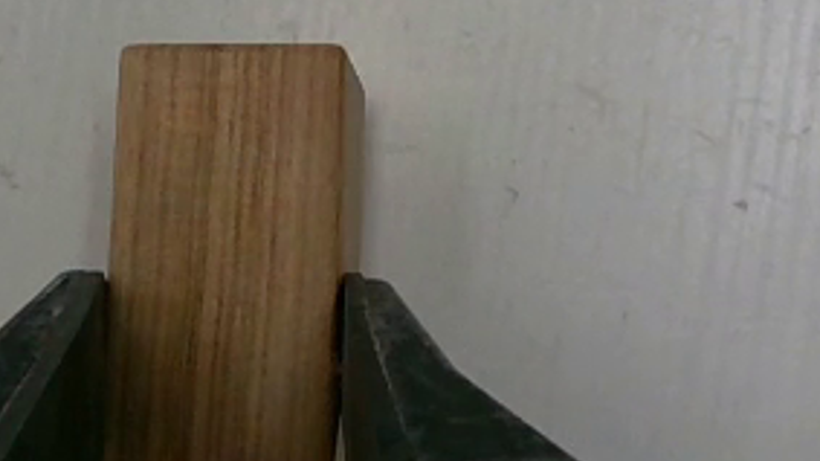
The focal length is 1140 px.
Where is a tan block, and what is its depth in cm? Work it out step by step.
Location: (233, 227)
Edges: (107, 274), (339, 285)
Size in the image = sqrt((339 - 107)^2 + (285 - 274)^2) = 232 px
Real size: about 3.0 cm
Depth = focal length * real size / size in the image = 1140 * 3.0 / 232 = 14.7 cm
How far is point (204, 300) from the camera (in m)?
0.143
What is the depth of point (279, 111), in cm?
14.4
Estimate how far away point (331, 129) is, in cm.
14.3
